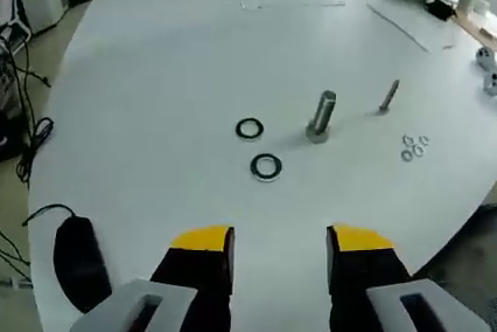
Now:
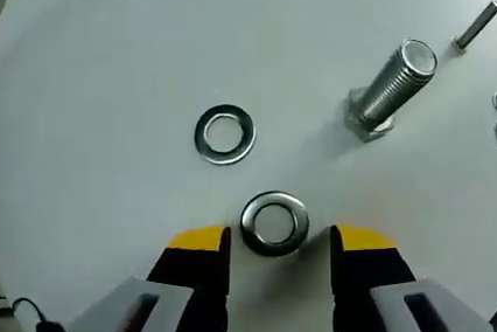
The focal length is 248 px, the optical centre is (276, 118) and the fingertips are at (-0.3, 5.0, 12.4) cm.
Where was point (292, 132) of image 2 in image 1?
[280, 133]
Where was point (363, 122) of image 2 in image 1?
[314, 131]
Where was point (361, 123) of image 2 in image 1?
[313, 132]
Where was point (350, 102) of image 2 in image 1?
[310, 124]
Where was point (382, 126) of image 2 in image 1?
[323, 135]
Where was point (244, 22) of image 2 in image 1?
[265, 85]
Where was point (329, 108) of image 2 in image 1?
[301, 126]
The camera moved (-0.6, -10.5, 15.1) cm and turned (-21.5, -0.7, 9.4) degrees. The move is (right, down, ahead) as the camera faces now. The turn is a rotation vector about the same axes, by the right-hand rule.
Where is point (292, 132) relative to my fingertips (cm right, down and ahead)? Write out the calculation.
Same point in image 1: (280, 133)
Lens distortion: small
With the camera's turn undone = (280, 133) rotated by (21.5, 0.7, -9.4) degrees = (278, 36)
Disparity in y = 36 - 132 = -96 px
Pixels from centre = 36 - 118 = -82 px
Depth = (focal length · move down - pixels from centre · move ahead) / disparity = (248 · (-10.5) - (-82) · 15.1) / (-96) = (-2604 - (-1238.2)) / (-96) = -1365.8 / (-96) = 14.2 cm
Right of the camera = (x - centre x) · depth / focal length = (292 - 276) · 14.2 / 248 = 0.9 cm
Down from the camera = (y - centre y) · depth / focal length = (132 - 118) · 14.2 / 248 = 0.8 cm
Offset = (right, down, depth) - fingertips = (0.9, 0.8, 14.2) - (-0.3, 5.0, 12.4) = (1.2, -4.2, 1.8) cm
Between the fingers? no
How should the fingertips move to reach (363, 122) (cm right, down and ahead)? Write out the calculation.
Same point in image 1: (314, 131)
Lens distortion: small
With the camera's turn undone = (314, 131) rotated by (21.5, 0.7, -9.4) degrees = (313, 28)
Disparity in y = 28 - 122 = -94 px
Pixels from centre = 28 - 118 = -90 px
Depth = (focal length · move down - pixels from centre · move ahead) / disparity = (248 · (-10.5) - (-90) · 15.1) / (-94) = (-2604 - (-1359)) / (-94) = -1245 / (-94) = 13.2 cm
Right of the camera ≈ 4.8 cm
Down from the camera ≈ 0.2 cm
Offset = (right, down, depth) - fingertips = (4.8, 0.2, 13.2) - (-0.3, 5.0, 12.4) = (5.1, -4.8, 0.8) cm
Between the fingers? no
